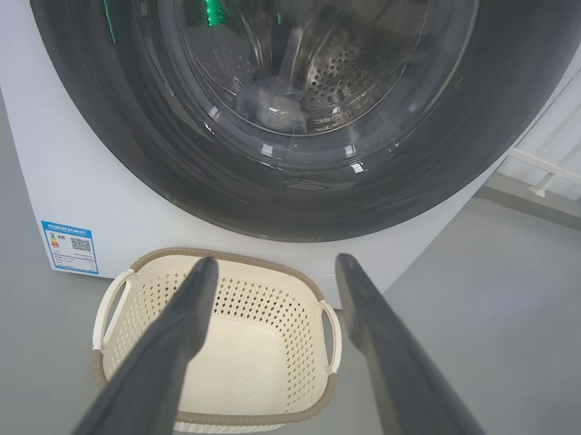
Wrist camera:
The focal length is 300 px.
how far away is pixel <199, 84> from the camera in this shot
In camera coordinates, pixel <199, 84> has a depth of 29.8 cm.
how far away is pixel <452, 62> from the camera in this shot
In camera coordinates, pixel <452, 62> has a depth of 27.8 cm.
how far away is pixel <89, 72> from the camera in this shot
In camera coordinates, pixel <89, 72> has a depth of 24.1 cm.
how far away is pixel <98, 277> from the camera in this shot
In camera coordinates, pixel <98, 277> has a depth of 48.5 cm.
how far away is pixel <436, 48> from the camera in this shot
In camera coordinates, pixel <436, 48> has a depth of 28.1 cm.
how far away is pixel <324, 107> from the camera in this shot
In camera coordinates, pixel <324, 107> has a depth of 33.6 cm.
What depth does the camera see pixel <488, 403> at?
From where the picture was taken, pixel <488, 403> is about 54.2 cm away.
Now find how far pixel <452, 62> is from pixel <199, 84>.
The estimated distance from pixel <452, 62> to pixel <199, 84> is 25.1 cm.
